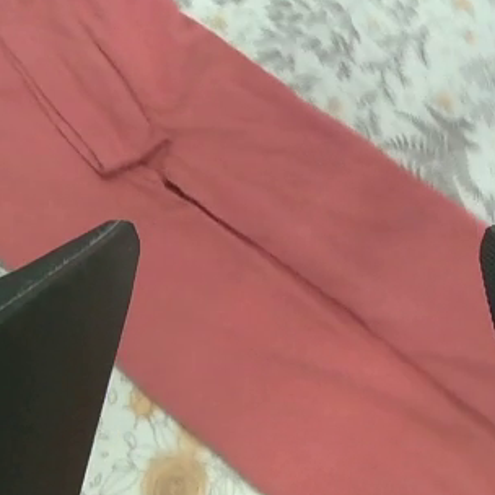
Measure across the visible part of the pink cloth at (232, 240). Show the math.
Actual size ≈ 24.2 cm
Edge pixels: (124, 368), (334, 121)
Size in pixels = √((334 − 124)² + (368 − 121)²) = 324 px
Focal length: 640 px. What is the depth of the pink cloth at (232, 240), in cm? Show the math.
Distance = focal length × actual size ÷ size in pixels = 640 × 24.2 ÷ 324 = 47.8 cm
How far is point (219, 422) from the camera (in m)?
0.41
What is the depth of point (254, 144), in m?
0.51
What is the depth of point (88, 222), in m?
0.45
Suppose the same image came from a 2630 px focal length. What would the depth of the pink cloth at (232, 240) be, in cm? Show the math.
Distance = focal length × actual size ÷ size in pixels = 2630 × 24.2 ÷ 324 = 196.4 cm
